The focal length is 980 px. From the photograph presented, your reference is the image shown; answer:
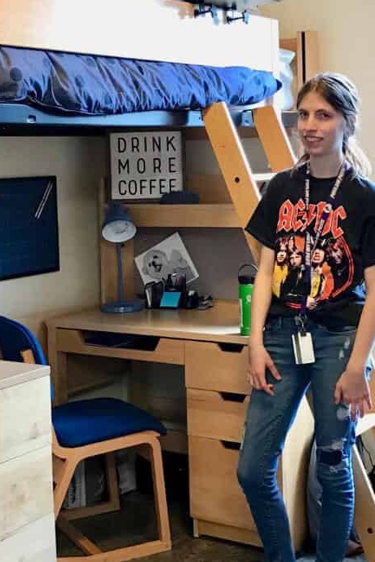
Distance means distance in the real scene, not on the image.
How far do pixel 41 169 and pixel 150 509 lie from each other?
1289mm

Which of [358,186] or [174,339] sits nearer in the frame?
[358,186]

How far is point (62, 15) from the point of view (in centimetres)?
224

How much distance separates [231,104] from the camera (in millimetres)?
2937

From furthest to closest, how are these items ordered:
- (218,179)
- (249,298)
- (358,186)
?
1. (218,179)
2. (249,298)
3. (358,186)

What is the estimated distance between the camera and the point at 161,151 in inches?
145

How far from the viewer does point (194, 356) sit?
3.10 metres

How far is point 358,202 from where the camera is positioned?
7.79 ft

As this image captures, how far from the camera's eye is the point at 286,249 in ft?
8.05

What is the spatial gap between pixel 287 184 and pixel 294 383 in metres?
0.51

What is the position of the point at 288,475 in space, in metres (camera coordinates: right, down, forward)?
(0.30, 0.57, 2.90)

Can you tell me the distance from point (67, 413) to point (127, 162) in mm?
1051

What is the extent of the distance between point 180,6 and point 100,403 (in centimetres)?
134

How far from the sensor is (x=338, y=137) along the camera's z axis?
2397mm

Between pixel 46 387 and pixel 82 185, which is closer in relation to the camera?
pixel 46 387

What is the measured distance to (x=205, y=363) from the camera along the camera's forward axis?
307cm

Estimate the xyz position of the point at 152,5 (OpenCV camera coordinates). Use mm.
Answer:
(-92, -730, 2548)

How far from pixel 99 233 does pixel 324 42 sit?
1.15 meters

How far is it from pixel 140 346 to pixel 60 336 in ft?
1.13

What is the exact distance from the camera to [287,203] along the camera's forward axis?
247 cm

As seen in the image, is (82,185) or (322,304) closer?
(322,304)

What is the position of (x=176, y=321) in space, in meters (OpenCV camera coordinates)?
(-0.04, 0.14, 3.37)

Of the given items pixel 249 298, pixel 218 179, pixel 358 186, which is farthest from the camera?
pixel 218 179
